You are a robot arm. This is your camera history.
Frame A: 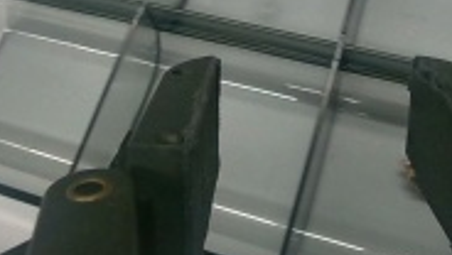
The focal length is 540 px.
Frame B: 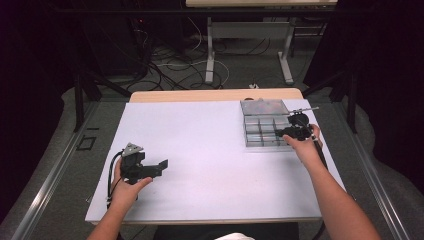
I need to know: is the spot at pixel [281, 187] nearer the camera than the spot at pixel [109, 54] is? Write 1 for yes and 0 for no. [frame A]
1
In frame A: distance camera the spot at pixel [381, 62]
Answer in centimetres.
about 14.7 centimeters
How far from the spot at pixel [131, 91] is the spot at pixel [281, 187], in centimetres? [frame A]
about 5.3 centimeters
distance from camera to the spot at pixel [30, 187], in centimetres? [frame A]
about 17.2 centimeters
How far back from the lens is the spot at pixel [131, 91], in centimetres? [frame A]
about 16.3 centimeters
